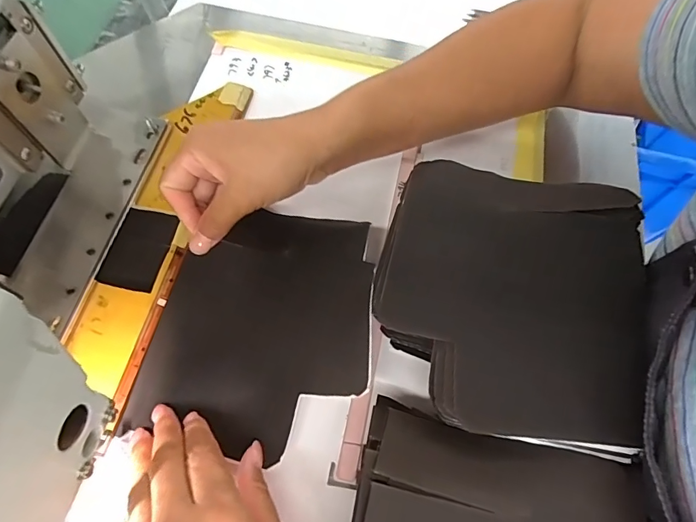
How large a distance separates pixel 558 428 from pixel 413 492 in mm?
83

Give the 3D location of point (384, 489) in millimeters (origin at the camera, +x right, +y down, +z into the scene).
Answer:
(18, 113, 213)

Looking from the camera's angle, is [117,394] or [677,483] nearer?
[677,483]

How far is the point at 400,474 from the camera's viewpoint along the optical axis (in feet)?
0.71

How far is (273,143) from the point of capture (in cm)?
27.6

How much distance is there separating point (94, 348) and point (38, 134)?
0.16m

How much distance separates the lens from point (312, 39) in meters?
0.43

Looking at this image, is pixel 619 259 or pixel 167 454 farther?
pixel 619 259

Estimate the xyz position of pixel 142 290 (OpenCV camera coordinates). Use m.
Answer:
(-0.145, 0.021, 0.308)

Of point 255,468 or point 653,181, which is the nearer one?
point 255,468

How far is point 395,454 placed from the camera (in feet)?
0.73

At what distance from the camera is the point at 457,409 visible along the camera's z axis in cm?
22.8

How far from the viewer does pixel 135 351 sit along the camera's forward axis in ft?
0.96

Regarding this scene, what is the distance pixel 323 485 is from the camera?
26.6 cm

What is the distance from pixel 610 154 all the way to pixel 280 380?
0.36m

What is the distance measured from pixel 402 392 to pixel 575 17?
292mm

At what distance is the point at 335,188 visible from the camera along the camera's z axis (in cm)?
34.4

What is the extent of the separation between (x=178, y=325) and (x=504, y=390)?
21.2cm

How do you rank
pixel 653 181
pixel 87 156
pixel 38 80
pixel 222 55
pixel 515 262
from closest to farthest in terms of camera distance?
pixel 515 262, pixel 38 80, pixel 87 156, pixel 222 55, pixel 653 181

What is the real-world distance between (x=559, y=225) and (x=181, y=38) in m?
0.37

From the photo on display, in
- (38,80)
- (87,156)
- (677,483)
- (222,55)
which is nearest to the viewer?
(677,483)

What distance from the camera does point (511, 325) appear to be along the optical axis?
0.25m

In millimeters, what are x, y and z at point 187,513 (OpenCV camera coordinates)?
(-72, 114, 195)
